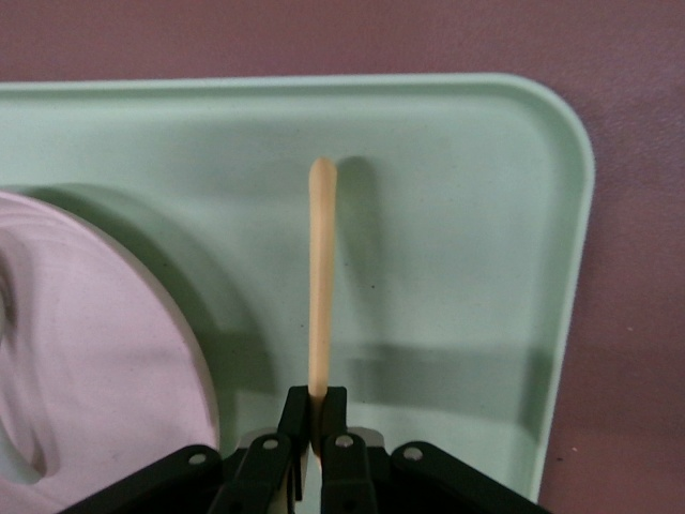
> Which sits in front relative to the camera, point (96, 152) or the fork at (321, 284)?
The fork at (321, 284).
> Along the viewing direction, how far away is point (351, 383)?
Roughly 17.8 cm.
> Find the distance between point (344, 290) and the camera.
Roughly 16.7 cm.
